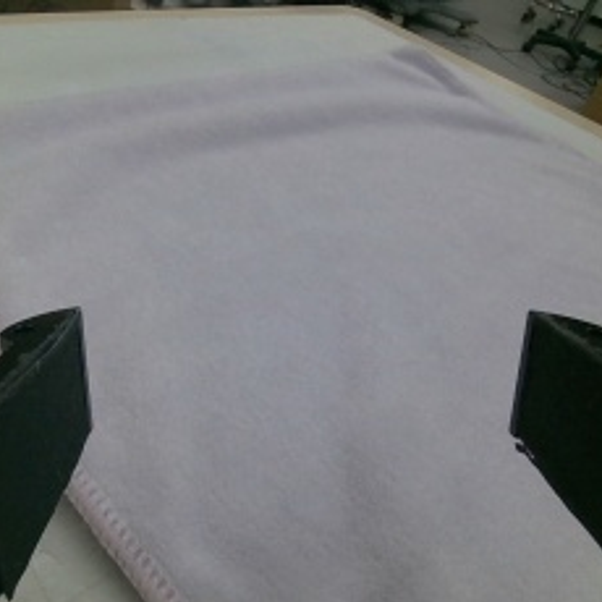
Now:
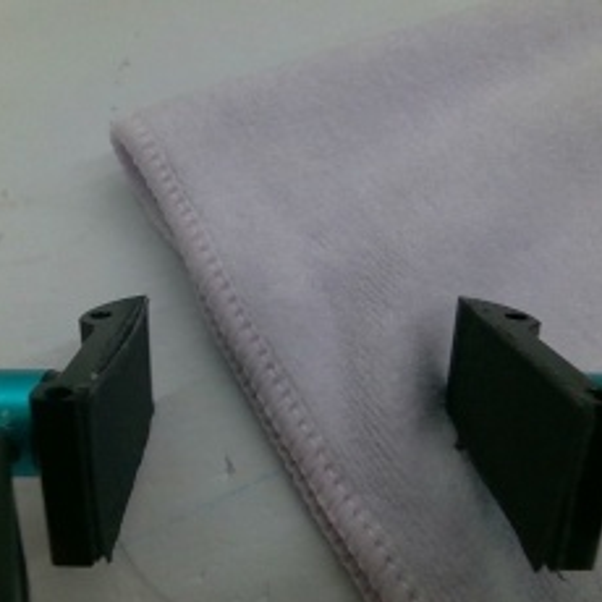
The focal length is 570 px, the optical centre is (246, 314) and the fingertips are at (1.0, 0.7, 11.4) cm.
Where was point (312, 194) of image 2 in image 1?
out of view
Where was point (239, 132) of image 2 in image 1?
out of view
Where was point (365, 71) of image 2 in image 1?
[0, 118]
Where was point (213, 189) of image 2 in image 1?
out of view
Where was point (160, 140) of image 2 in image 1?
out of view
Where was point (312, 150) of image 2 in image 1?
out of view
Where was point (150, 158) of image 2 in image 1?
out of view
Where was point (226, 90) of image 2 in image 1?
out of view
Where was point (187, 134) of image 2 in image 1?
out of view
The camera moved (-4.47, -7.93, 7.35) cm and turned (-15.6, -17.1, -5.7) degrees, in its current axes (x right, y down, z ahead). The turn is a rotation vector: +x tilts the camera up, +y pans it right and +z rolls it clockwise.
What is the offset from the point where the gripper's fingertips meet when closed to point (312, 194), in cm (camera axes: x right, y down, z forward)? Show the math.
Same point in image 1: out of view, so can't triangulate
Depth by eye ≈ 11.3 cm
Right of the camera = (x - centre x) · depth / focal length = (312 - 246) · 11.3 / 570 = 1.3 cm
Down from the camera = (y - centre y) · depth / focal length = (194 - 314) · 11.3 / 570 = -2.4 cm
Offset = (right, down, depth) - fingertips = (1.3, -2.4, 11.3) - (1.0, 0.7, 11.4) = (0.3, -3.1, -0.1) cm
Between the fingers? no
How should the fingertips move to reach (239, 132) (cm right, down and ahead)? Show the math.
Same point in image 1: out of view, so can't triangulate
Depth by eye ≈ 11.8 cm
Right of the camera = (x - centre x) · depth / focal length = (239 - 246) · 11.8 / 570 = -0.1 cm
Down from the camera = (y - centre y) · depth / focal length = (132 - 314) · 11.8 / 570 = -3.8 cm
Offset = (right, down, depth) - fingertips = (-0.1, -3.8, 11.8) - (1.0, 0.7, 11.4) = (-1.1, -4.5, 0.4) cm
Between the fingers? no
